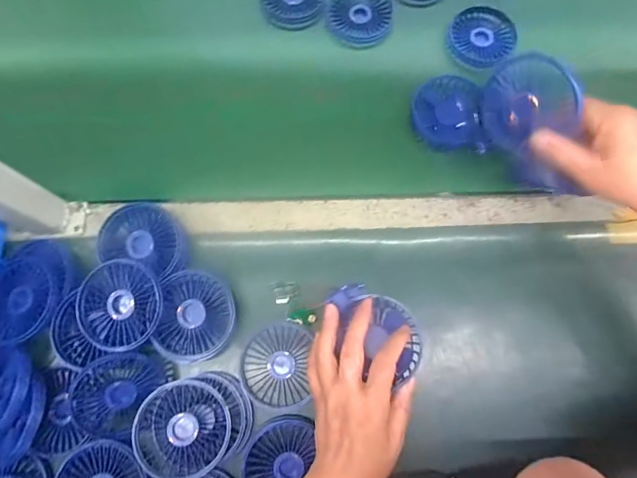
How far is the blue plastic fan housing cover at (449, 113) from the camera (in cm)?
49.4
